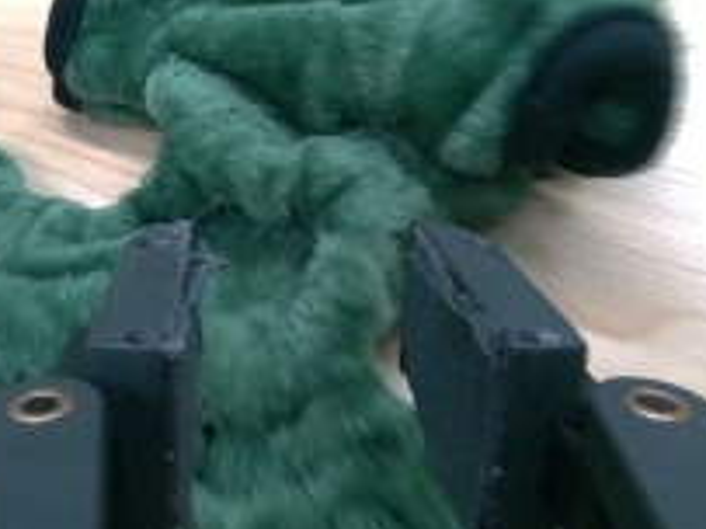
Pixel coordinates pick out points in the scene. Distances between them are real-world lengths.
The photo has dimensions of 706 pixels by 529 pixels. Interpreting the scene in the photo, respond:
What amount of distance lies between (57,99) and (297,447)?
147 millimetres

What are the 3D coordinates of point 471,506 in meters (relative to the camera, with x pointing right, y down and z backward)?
(0.013, 0.026, -0.086)

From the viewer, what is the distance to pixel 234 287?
6.67 inches

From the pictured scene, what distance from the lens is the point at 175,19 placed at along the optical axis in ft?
0.659

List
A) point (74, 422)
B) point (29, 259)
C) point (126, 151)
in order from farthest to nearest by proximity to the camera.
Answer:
point (126, 151), point (29, 259), point (74, 422)

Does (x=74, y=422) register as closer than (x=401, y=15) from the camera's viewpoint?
Yes

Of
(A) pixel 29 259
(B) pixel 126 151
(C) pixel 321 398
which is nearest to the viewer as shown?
(C) pixel 321 398

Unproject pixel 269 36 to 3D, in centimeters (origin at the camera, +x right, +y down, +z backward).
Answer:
(-2.0, -5.5, -18.0)

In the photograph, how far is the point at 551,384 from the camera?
0.079 metres

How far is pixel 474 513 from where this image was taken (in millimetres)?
85

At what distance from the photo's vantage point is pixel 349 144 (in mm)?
174

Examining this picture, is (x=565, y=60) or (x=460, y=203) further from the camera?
(x=460, y=203)

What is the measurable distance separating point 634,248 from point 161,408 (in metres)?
0.145

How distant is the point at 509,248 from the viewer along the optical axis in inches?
7.57

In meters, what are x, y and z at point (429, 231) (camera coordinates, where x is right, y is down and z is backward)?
(0.010, -0.005, -0.105)

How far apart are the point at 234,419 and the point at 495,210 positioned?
84 mm

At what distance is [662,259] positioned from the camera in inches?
7.36

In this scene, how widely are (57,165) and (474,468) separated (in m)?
0.186

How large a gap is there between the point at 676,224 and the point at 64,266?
0.147m

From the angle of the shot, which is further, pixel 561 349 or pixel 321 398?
pixel 321 398

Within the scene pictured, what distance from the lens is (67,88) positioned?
219 millimetres

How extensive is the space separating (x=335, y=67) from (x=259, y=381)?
0.243ft

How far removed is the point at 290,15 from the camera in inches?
7.07
